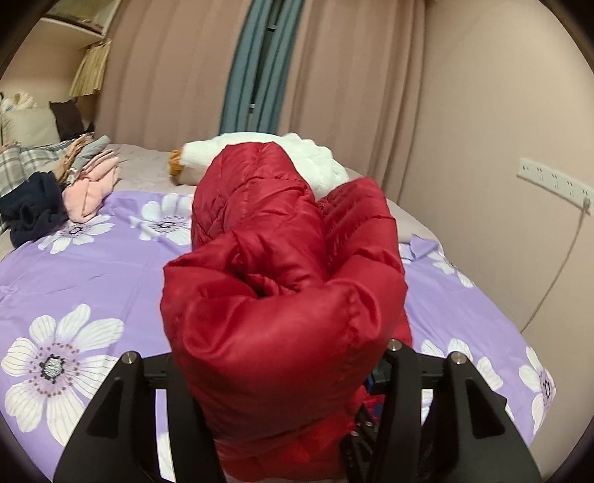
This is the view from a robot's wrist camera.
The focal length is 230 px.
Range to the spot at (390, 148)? 134.2 centimetres
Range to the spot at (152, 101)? 101.7 centimetres
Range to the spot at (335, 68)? 107.4 centimetres
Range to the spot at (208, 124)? 116.0 centimetres
